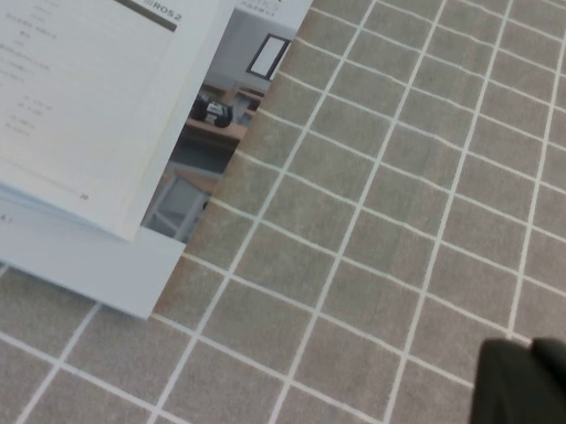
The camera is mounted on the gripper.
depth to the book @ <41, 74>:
0.336 metres
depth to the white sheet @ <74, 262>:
0.311 metres
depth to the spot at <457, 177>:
0.415 metres
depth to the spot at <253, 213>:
0.364 metres
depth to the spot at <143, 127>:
0.350 metres
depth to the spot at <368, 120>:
0.428 metres
